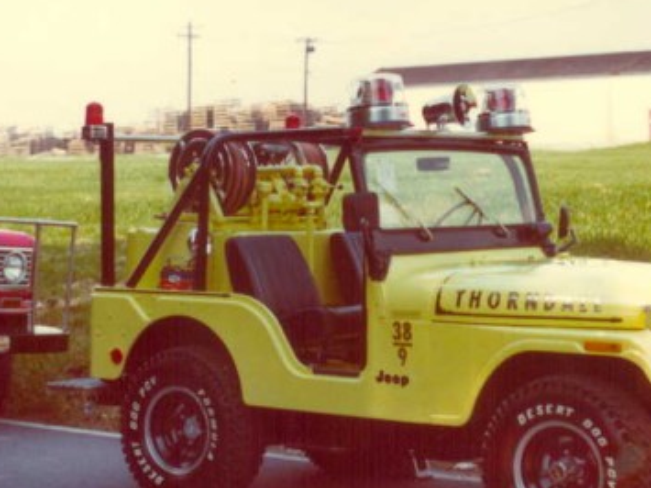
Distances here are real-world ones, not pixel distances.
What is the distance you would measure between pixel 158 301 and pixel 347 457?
1.45 metres

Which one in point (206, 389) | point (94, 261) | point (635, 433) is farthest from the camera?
point (94, 261)

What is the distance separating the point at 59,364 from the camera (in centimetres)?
1275

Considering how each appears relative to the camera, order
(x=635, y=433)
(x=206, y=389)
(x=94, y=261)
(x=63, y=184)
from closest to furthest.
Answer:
(x=635, y=433) < (x=206, y=389) < (x=63, y=184) < (x=94, y=261)

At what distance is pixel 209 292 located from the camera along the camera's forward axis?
26.2 feet

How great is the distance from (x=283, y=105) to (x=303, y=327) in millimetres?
1325

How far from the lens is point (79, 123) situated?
9.33 m

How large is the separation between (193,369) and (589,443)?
7.00 feet

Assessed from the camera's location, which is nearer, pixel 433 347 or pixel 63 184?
pixel 433 347

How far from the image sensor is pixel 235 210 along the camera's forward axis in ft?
27.5

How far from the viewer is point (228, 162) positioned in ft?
27.1

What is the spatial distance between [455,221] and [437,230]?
17cm

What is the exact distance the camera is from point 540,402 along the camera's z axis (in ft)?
22.0

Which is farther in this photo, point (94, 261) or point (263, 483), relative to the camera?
point (94, 261)

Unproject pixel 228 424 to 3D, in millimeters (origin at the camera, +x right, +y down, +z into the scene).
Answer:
(-460, 856, 7750)

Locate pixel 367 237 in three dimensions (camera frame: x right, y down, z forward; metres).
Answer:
(0.19, -0.03, 7.33)

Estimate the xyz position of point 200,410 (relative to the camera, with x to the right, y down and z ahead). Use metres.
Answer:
(-0.60, 0.80, 7.91)

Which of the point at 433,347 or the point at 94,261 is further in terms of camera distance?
the point at 94,261

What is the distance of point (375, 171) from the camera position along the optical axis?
7630 millimetres

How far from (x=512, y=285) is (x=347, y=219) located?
82 cm

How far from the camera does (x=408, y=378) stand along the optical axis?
282 inches

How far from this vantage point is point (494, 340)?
6905mm

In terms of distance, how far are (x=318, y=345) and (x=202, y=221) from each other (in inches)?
34.1
